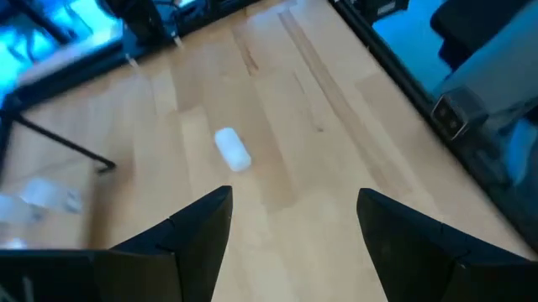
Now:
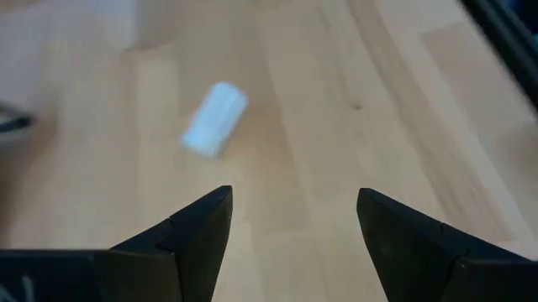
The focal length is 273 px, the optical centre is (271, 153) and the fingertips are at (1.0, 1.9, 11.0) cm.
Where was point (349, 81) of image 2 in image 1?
[314, 115]
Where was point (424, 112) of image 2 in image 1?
[361, 128]
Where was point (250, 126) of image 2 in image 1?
[257, 152]
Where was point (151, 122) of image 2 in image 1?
[195, 158]
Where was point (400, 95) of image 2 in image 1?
[345, 120]
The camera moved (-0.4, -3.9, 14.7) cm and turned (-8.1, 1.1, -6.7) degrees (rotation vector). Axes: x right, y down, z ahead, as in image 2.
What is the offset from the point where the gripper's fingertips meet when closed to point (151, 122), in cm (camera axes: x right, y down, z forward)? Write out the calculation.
Match in image 1: (195, 158)
Lens distortion: small
Without the rotation = (195, 158) rotated by (8.1, -1.1, 6.7) degrees = (191, 110)
Parallax in x = 191 - 151 = 40 px
Pixels from centre = 191 - 271 = -80 px
Depth = (focal length * move right - pixels from centre * move ahead) / parallax = (273 * (-0.4) - (-80) * 14.7) / 40 = (-109.2 - (-1176)) / 40 = 1066.8 / 40 = 26.7 cm
Right of the camera = (x - centre x) * depth / focal length = (151 - 271) * 26.7 / 273 = -11.7 cm
Down from the camera = (y - centre y) * depth / focal length = (122 - 153) * 26.7 / 273 = -3.0 cm
From the fingertips = (right, down, depth) - fingertips = (-11.7, -3.0, 26.7) - (1.0, 1.9, 11.0) = (-12.7, -4.9, 15.7) cm
Would the fingertips close on that exact spot? no
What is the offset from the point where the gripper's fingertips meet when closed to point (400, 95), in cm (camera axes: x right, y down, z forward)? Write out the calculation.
Match in image 1: (345, 120)
Lens distortion: small
Without the rotation = (345, 120) rotated by (8.1, -1.1, 6.7) degrees = (347, 89)
Parallax in x = 347 - 400 = -53 px
Pixels from centre = 347 - 271 = 76 px
Depth = (focal length * move right - pixels from centre * move ahead) / parallax = (273 * (-0.4) - 76 * 14.7) / (-53) = (-109.2 - 1117.2) / (-53) = -1226.4 / (-53) = 23.1 cm
Right of the camera ~ 11.1 cm
Down from the camera ~ -5.0 cm
From the fingertips = (right, down, depth) - fingertips = (11.1, -5.0, 23.1) - (1.0, 1.9, 11.0) = (10.1, -6.9, 12.1) cm
Would the fingertips close on that exact spot? no
